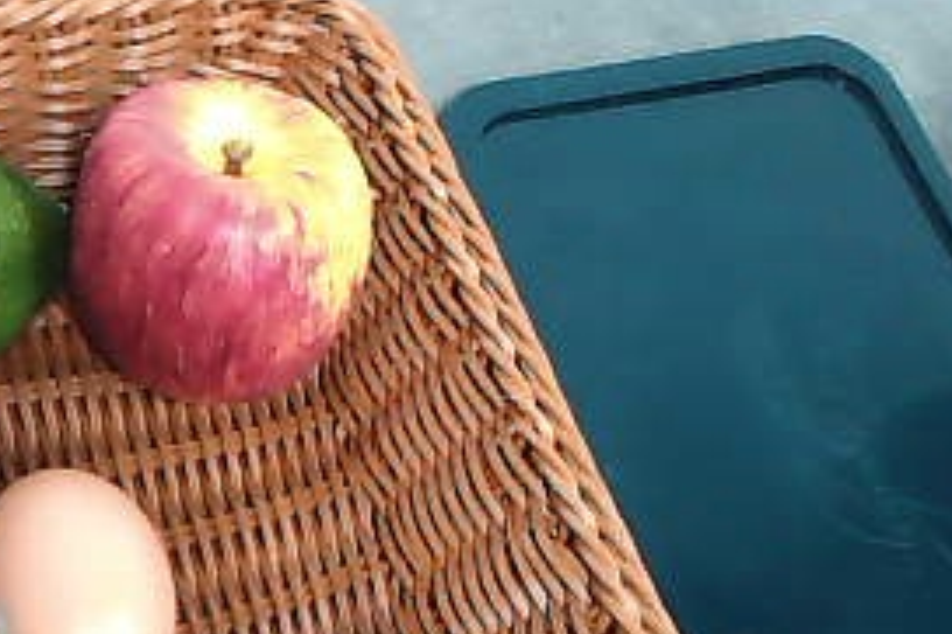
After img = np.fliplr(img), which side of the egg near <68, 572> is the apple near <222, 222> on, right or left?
left
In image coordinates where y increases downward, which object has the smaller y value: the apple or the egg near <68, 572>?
the apple
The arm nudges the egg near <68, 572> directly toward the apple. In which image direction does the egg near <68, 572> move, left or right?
right
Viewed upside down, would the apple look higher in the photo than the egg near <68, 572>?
no
